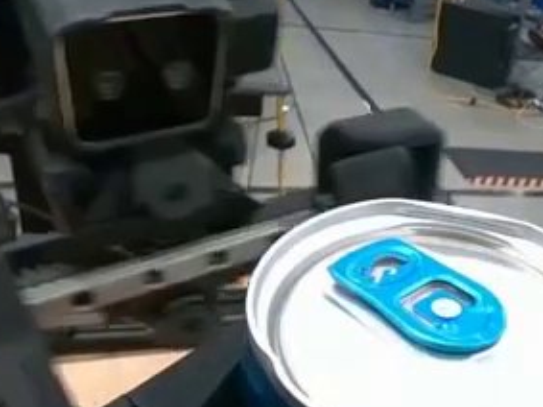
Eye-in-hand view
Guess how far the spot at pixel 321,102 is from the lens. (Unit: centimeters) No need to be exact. 386
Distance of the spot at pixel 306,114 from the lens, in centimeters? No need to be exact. 367
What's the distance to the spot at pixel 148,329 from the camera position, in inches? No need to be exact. 8
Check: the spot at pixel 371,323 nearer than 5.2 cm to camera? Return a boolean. False
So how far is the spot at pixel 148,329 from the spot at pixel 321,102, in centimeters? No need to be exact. 373
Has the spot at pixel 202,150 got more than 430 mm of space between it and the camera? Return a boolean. False
